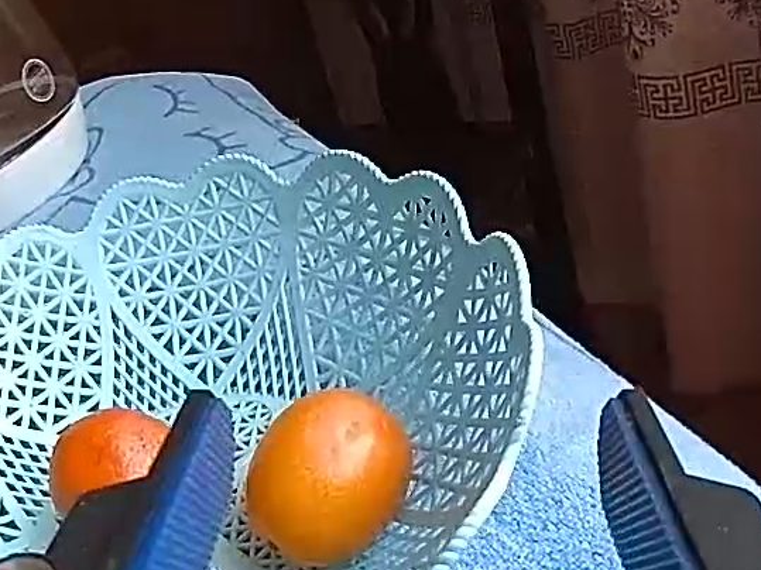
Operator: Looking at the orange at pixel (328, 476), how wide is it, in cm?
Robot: 3.6 cm
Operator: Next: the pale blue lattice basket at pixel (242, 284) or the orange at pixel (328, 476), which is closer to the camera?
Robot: The orange, I think.
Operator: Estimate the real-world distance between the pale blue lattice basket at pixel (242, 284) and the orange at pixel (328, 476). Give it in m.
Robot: 0.108 m
